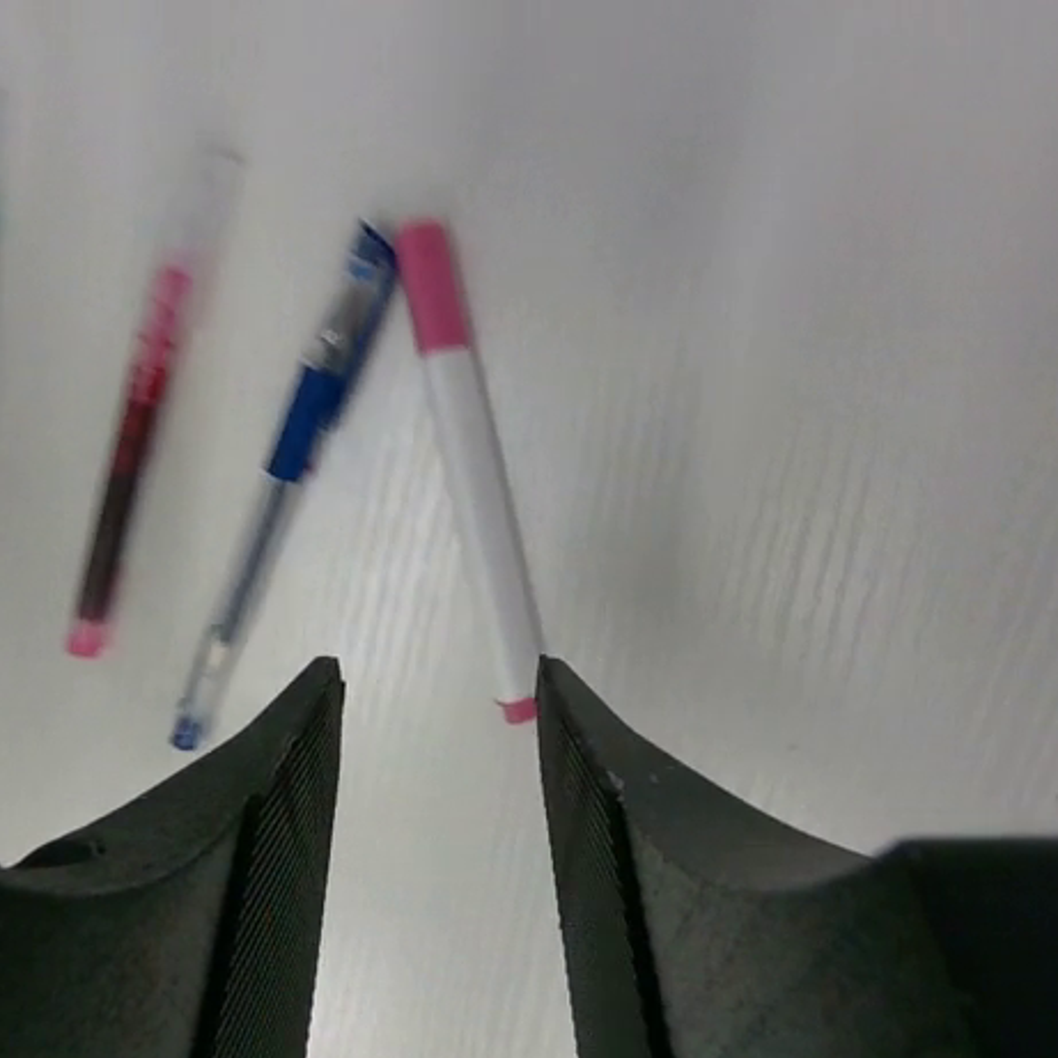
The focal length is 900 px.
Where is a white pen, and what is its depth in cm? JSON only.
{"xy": [473, 460], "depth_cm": 21.3}
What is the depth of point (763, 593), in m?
0.20
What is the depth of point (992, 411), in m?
0.18
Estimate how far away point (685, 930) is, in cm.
5.5
